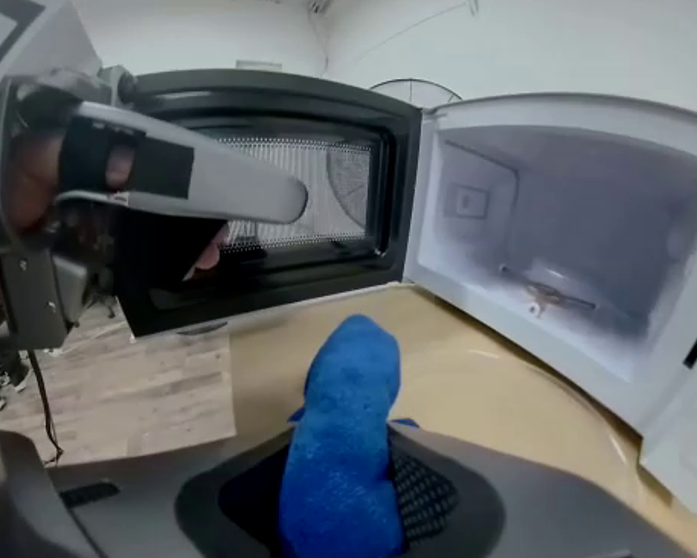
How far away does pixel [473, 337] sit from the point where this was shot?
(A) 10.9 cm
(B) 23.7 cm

B

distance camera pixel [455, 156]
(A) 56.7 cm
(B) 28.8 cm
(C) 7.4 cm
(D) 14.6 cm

B

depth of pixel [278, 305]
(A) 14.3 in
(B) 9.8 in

B

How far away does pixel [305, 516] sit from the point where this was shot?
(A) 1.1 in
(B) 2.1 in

B

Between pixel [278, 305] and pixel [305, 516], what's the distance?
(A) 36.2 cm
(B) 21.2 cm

B

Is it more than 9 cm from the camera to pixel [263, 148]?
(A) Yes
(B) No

A

